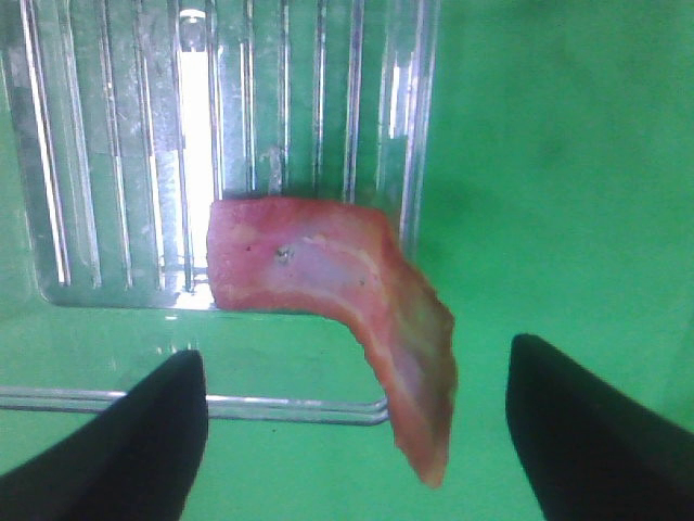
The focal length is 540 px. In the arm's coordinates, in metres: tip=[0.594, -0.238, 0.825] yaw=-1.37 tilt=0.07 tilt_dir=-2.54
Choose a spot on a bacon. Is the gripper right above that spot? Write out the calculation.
Bacon: pixel (324, 271)
Spot straight below the gripper: (338, 254)
Gap right in the image ≈ -0.005 m
Gap up in the image ≈ -0.007 m
Image right, in the arm's axes = (cos(yaw), sin(yaw)) = (cos(-1.37), sin(-1.37)) = (0.199, -0.980)
Image up, in the arm's axes = (-sin(yaw), cos(yaw)) = (0.980, 0.199)
Move = gap right * image right + gap up * image up = -0.005 * (0.199, -0.980) + (-0.007) * (0.980, 0.199) = (-0.008, 0.004) m
New position = tip + move = (0.594, -0.238) + (-0.008, 0.004) = (0.586, -0.234) m
Length of the move = sqrt((-0.008)^2 + 0.004^2) = 0.009 m
Lined up (within 0.02 m)? 0.009 < 0.02, so yes
